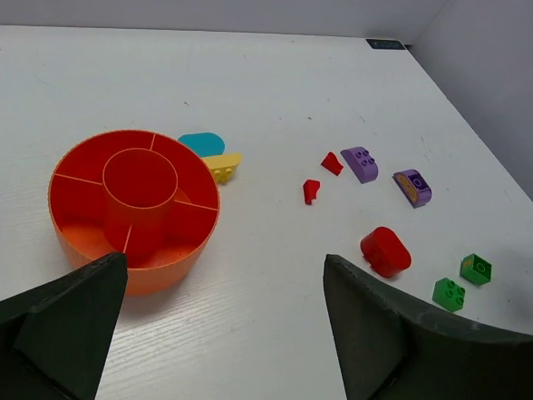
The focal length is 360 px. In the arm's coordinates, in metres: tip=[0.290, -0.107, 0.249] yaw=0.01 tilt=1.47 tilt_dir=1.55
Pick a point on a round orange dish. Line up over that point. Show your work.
Round orange dish: at (132, 193)
Going straight down, the gripper lands at: (157, 367)
Offset right in the picture ≈ -0.050 m
Offset up in the picture ≈ 0.137 m
Picture right, in the arm's axes = (cos(yaw), sin(yaw)) = (cos(0.01), sin(0.01)) = (1.000, 0.010)
Picture up, in the arm's axes = (-sin(yaw), cos(yaw)) = (-0.010, 1.000)
Move = offset right * picture right + offset up * picture up = -0.050 * (1.000, 0.010) + 0.137 * (-0.010, 1.000) = (-0.051, 0.137) m
New position = tip + move = (0.290, -0.107) + (-0.051, 0.137) = (0.239, 0.030) m
Length of the move = sqrt((-0.051)^2 + 0.137^2) = 0.146 m
Lined up before the move (within 0.02 m)? 0.146 >= 0.02, so no
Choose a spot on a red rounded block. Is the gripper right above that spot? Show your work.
Red rounded block: at (389, 258)
Going straight down, the gripper lands at: (157, 367)
Offset right in the picture ≈ 0.268 m
Offset up in the picture ≈ 0.140 m
Picture right, in the arm's axes = (cos(yaw), sin(yaw)) = (cos(0.01), sin(0.01)) = (1.000, 0.010)
Picture up, in the arm's axes = (-sin(yaw), cos(yaw)) = (-0.010, 1.000)
Move = offset right * picture right + offset up * picture up = 0.268 * (1.000, 0.010) + 0.140 * (-0.010, 1.000) = (0.267, 0.143) m
New position = tip + move = (0.290, -0.107) + (0.267, 0.143) = (0.557, 0.036) m
Length of the move = sqrt(0.267^2 + 0.143^2) = 0.303 m
Lined up (within 0.02 m)? 0.303 >= 0.02, so no
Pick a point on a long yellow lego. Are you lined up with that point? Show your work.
Long yellow lego: at (221, 166)
Going straight down, the gripper lands at: (157, 367)
Offset right in the picture ≈ 0.045 m
Offset up in the picture ≈ 0.231 m
Picture right, in the arm's axes = (cos(yaw), sin(yaw)) = (cos(0.01), sin(0.01)) = (1.000, 0.010)
Picture up, in the arm's axes = (-sin(yaw), cos(yaw)) = (-0.010, 1.000)
Move = offset right * picture right + offset up * picture up = 0.045 * (1.000, 0.010) + 0.231 * (-0.010, 1.000) = (0.043, 0.231) m
New position = tip + move = (0.290, -0.107) + (0.043, 0.231) = (0.333, 0.124) m
Length of the move = sqrt(0.043^2 + 0.231^2) = 0.235 m
Lined up (within 0.02 m)? 0.235 >= 0.02, so no
